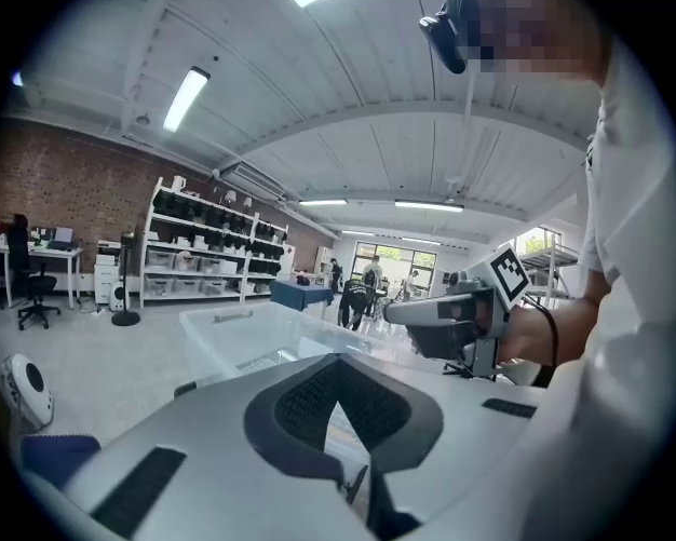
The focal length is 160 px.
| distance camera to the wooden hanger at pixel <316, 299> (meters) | no wooden hanger in this image |
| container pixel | <239, 335> |
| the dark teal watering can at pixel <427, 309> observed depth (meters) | not visible |
